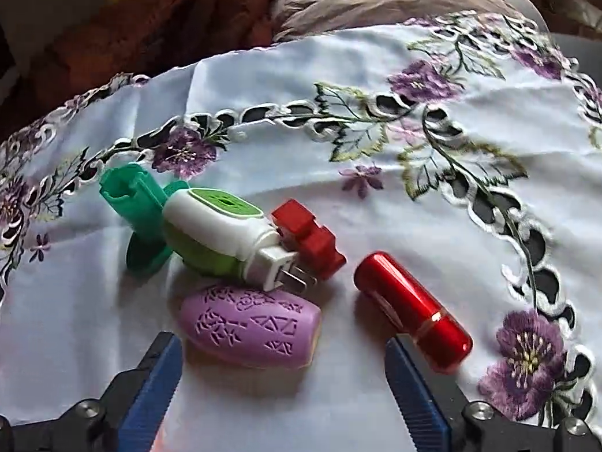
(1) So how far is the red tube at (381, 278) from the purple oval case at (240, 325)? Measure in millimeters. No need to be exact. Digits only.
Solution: 72
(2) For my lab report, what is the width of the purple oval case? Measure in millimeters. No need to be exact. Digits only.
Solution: 38
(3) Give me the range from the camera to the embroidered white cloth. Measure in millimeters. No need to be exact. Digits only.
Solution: 228
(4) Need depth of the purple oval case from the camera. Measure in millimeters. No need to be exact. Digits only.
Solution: 167
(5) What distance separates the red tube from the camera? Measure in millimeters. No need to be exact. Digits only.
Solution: 171
